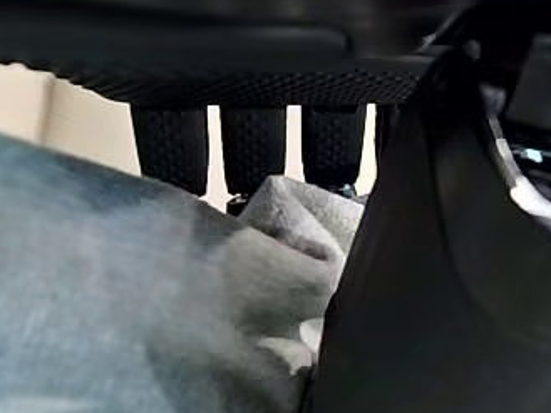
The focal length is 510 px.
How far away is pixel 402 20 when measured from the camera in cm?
5.6

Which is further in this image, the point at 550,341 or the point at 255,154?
the point at 255,154

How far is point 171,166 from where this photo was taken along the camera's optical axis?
0.444ft

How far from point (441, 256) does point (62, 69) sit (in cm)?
5.6

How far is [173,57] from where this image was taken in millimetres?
62

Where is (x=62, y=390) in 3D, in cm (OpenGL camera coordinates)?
(-3.7, -3.2, -9.7)

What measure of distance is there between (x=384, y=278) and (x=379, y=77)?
0.098ft

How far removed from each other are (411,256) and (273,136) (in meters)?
0.077

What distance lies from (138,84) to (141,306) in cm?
4.6

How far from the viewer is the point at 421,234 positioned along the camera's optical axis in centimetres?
6.5

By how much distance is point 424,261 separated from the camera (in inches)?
2.57

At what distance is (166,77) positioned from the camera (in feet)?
0.259

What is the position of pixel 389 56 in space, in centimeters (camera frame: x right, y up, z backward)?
(1.5, 1.9, -6.2)

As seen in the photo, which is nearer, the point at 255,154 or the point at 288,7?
the point at 288,7

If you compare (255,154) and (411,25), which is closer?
(411,25)

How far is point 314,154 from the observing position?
0.455 feet

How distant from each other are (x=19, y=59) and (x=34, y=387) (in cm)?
5.9

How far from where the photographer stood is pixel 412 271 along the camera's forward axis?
0.067 meters

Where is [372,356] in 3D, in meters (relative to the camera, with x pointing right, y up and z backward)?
(0.015, -0.022, -0.077)

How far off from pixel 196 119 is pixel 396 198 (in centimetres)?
7.1

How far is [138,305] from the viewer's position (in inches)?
4.17
